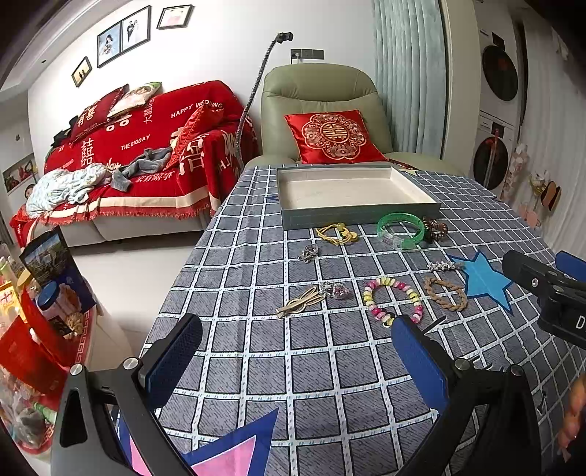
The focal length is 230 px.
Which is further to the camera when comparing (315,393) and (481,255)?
(481,255)

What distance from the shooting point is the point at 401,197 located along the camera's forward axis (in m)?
0.436

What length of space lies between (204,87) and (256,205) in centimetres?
144.9

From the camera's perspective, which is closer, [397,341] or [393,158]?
[397,341]

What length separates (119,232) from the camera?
1.093 metres

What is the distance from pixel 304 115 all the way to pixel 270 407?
47.18 inches

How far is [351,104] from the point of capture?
1110 millimetres

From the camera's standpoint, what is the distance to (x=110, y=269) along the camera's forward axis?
111.1cm

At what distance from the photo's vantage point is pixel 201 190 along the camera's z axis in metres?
0.937

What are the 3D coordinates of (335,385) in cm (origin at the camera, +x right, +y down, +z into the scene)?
(3.3, 11.2, 16.3)

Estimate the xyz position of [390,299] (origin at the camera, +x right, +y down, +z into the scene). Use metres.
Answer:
(0.106, 0.055, 0.232)

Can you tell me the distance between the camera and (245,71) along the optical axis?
1311 millimetres

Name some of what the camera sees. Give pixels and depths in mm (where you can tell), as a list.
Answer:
- green bangle [400, 225]
- braided band [446, 293]
- bead bracelet [394, 300]
- red-covered sofa [145, 143]: 1280 mm
- beige clip [299, 302]: 234 mm
- empty grey tray [361, 214]: 341 mm

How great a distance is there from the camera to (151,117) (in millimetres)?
1217

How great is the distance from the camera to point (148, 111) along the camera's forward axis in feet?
3.923

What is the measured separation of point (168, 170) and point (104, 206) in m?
0.475

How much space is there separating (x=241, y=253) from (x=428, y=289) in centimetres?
24.9

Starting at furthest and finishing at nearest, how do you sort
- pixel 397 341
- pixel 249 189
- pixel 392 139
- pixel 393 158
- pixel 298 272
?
pixel 392 139, pixel 393 158, pixel 249 189, pixel 298 272, pixel 397 341
